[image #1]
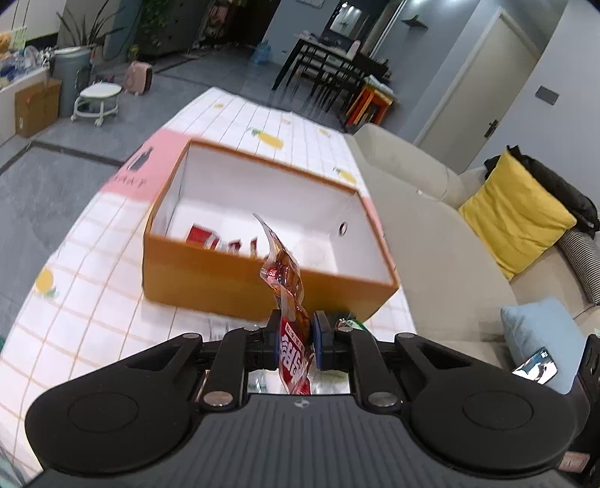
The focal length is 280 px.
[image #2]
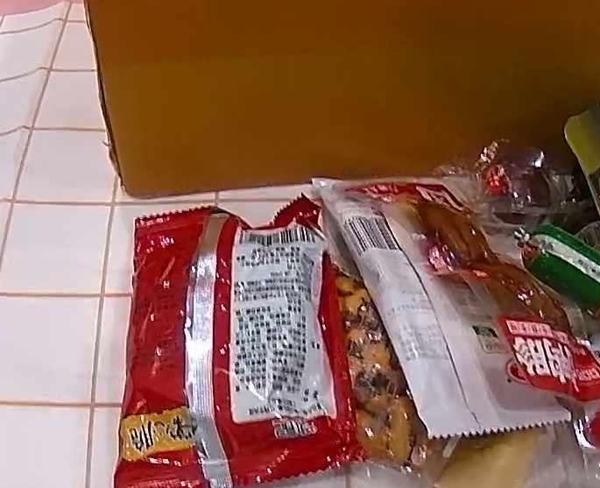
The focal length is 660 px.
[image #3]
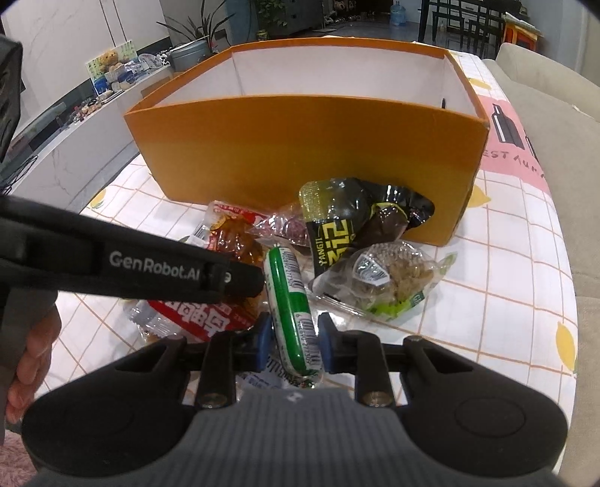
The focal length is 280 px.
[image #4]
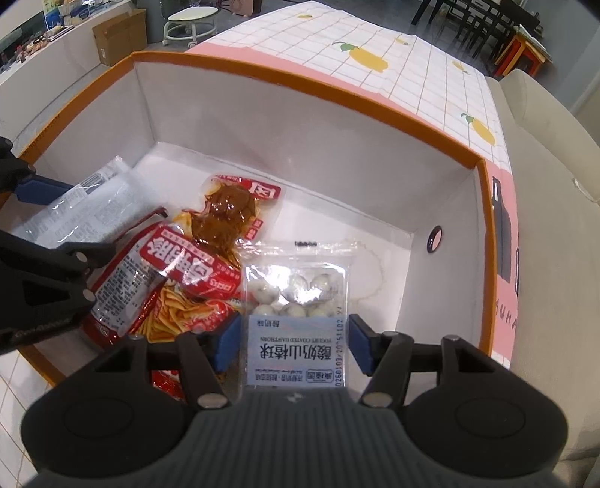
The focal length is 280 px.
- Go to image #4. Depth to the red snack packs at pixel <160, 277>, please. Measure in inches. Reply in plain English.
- The depth is 6.9 in.
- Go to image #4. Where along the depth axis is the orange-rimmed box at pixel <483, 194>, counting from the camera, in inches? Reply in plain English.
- Estimated at 5.8 in.
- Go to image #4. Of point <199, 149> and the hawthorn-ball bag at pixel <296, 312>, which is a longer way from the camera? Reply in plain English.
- I'd go with point <199, 149>.
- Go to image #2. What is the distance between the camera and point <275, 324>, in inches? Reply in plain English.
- Maybe 8.8 in.
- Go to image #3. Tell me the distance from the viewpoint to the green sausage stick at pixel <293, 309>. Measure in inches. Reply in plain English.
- About 5.2 in from the camera.
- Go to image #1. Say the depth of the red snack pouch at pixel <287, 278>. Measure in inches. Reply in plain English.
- About 6.1 in from the camera.
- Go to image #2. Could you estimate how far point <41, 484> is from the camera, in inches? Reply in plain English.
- The depth is 8.5 in.
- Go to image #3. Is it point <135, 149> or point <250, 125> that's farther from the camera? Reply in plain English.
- Farther: point <135, 149>
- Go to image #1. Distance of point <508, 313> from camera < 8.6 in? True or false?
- false
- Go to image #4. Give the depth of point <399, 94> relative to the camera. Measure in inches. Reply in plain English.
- Roughly 14.8 in.
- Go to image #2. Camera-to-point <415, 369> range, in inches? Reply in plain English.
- That's 8.5 in.
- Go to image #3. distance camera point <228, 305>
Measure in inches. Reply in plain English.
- Close to 5.8 in.
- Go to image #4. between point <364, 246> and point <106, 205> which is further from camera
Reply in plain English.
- Point <364, 246> is deeper.
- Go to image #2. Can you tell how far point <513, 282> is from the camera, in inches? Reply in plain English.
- Around 9.4 in.
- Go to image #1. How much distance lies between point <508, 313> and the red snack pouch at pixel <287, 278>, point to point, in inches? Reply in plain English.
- Close to 22.8 in.
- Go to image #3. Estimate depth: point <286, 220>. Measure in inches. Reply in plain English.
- The depth is 7.9 in.
